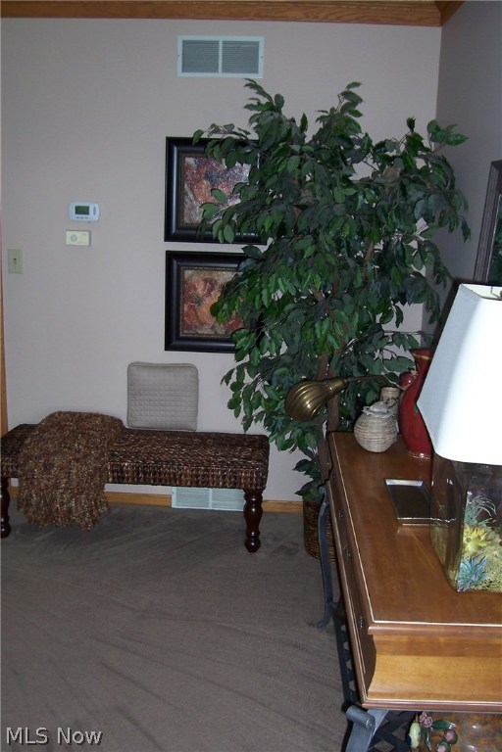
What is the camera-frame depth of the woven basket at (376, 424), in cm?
222.3
